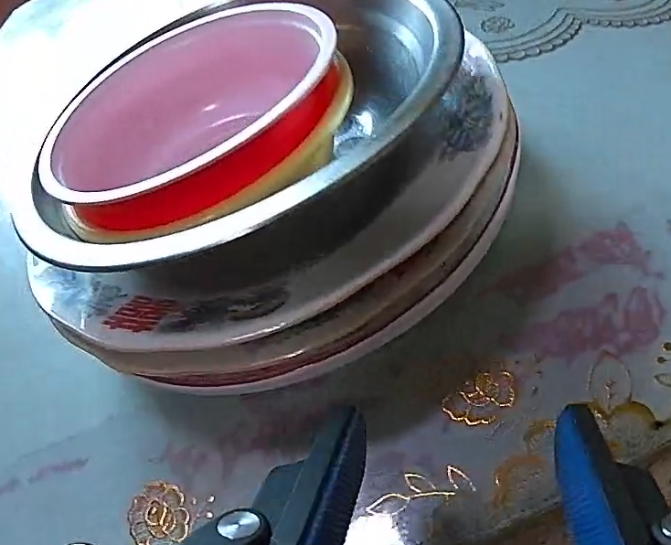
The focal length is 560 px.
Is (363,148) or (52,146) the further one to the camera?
(52,146)

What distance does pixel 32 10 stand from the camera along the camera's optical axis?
73.8 cm

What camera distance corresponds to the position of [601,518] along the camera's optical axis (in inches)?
2.97

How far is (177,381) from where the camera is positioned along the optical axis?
0.542 feet

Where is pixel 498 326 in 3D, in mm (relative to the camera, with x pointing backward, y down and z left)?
(-188, 19, -56)

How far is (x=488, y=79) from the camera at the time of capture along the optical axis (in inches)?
7.55

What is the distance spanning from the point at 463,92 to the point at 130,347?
0.467ft

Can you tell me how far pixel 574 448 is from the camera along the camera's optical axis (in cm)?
9.9

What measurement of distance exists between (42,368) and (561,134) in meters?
0.27

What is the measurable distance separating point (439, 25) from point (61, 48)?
511 mm

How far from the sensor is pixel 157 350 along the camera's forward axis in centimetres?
15.4

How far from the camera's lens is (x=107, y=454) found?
0.662 feet

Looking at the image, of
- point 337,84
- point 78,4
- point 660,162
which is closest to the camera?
point 337,84

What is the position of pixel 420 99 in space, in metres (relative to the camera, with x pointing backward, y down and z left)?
(-0.151, -0.049, -0.023)

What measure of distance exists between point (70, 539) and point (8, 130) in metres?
0.39

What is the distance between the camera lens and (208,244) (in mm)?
140

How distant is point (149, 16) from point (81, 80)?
0.359ft

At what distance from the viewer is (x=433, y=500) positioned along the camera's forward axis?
0.519ft

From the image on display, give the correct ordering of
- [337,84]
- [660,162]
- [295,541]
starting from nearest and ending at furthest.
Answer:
[295,541] < [337,84] < [660,162]

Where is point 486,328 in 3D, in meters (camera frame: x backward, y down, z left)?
(-0.189, 0.020, -0.052)

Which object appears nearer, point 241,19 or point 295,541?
point 295,541
